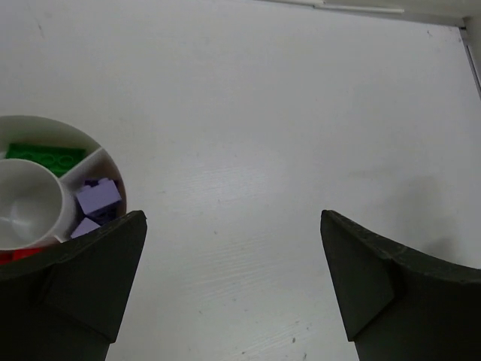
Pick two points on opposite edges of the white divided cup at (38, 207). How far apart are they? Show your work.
Actual size ≈ 5.8 cm
Edges: (38, 164), (38, 246)
Apparent size = 246 − 164 = 82 px
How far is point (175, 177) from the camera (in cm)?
35.9
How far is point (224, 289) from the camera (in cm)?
35.6
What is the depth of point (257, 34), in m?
0.444
